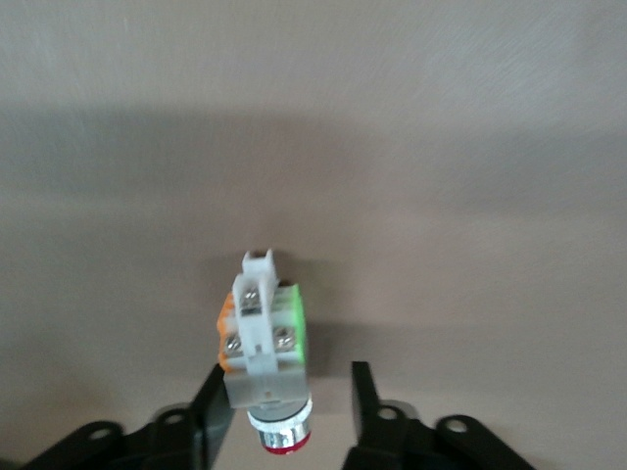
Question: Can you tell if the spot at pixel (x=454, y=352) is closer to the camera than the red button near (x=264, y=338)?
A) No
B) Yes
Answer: A

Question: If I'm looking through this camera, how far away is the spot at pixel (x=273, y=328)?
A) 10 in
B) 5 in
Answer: B

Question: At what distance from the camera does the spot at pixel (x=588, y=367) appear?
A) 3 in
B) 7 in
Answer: B

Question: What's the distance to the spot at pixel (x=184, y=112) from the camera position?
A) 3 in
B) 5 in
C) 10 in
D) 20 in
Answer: B

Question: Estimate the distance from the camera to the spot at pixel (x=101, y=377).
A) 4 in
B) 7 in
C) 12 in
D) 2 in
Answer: B

